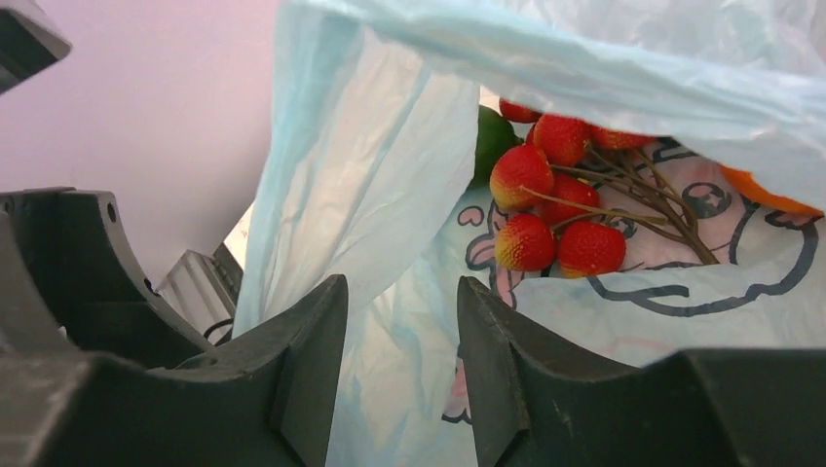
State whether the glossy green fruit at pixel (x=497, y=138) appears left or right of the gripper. right
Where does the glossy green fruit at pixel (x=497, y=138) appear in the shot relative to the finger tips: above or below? above
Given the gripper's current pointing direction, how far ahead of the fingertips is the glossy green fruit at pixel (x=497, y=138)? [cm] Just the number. 15.9
